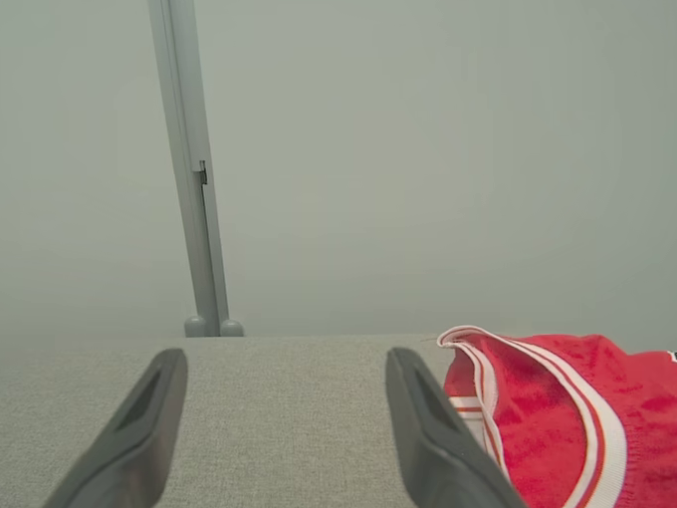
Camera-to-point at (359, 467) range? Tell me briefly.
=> Depth: 31.7 cm.
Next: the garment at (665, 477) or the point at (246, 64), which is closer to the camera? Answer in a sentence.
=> The nearer one is the garment at (665, 477).
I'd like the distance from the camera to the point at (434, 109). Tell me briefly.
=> Estimated at 72.6 cm.
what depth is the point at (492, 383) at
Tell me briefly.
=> Estimated at 30.3 cm.
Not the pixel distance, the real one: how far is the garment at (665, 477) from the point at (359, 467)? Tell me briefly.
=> Straight line: 16.5 cm.
